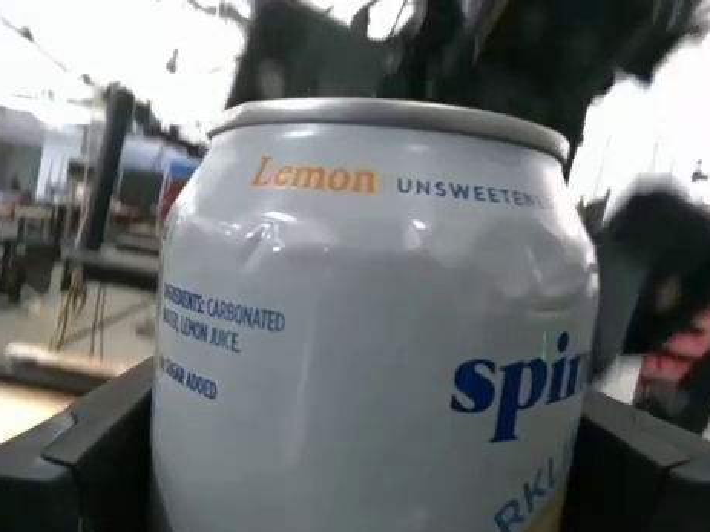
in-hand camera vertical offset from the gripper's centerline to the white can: 3.7cm up
